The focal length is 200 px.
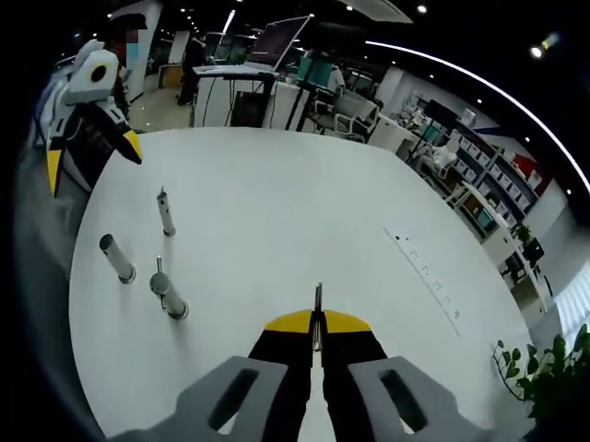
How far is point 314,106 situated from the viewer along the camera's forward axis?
83.34 inches

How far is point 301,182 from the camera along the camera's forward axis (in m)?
0.402

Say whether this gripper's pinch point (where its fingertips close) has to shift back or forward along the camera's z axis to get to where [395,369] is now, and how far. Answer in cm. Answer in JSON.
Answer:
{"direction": "back", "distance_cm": 7.6}

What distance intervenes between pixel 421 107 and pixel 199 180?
19.707 ft

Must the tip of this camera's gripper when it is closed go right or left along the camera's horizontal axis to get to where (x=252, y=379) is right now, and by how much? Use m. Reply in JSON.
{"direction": "left", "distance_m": 0.023}

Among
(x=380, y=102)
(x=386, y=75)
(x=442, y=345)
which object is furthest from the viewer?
(x=386, y=75)

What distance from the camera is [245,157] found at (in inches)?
15.80

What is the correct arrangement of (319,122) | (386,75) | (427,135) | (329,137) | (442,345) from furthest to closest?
(386,75), (427,135), (319,122), (329,137), (442,345)

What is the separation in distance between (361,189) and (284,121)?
1794 millimetres

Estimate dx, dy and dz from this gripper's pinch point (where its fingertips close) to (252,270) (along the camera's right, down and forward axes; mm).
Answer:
(-72, -7, 104)

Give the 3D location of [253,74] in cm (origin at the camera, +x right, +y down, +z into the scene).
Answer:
(-15.9, -45.4, 44.0)

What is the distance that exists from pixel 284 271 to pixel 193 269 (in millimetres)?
116

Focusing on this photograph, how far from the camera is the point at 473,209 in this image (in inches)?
128.49

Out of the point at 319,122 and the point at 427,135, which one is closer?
the point at 319,122

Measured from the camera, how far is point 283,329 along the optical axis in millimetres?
87

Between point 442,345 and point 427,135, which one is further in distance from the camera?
point 427,135

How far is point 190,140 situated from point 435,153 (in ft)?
13.309

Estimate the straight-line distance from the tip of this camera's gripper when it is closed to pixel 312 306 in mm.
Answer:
106

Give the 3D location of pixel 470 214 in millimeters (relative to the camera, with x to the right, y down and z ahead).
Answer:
(3742, -265, 3322)

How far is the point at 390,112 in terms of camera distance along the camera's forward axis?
4.875m

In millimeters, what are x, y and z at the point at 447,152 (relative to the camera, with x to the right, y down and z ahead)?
(2796, -1461, 2961)

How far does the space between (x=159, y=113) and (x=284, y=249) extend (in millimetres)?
3445

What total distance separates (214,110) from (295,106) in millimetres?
844

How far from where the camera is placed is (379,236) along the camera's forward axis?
368 mm

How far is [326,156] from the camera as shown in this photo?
55.0 cm

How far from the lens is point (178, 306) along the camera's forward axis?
0.143m

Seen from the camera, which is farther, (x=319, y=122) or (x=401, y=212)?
(x=319, y=122)
